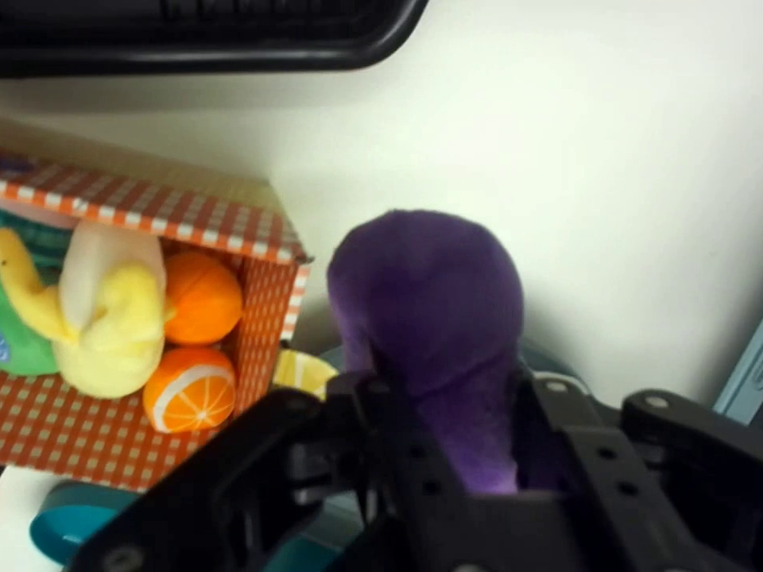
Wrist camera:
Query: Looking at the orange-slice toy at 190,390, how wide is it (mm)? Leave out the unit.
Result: 51
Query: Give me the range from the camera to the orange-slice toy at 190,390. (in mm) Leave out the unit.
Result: 323
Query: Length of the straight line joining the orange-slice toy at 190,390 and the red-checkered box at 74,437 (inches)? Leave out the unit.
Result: 3.3
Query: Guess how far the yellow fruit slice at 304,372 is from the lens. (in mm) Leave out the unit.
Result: 272
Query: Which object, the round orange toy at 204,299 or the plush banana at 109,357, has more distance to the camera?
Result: round orange toy
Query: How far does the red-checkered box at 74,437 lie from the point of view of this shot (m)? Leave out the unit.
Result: 0.345
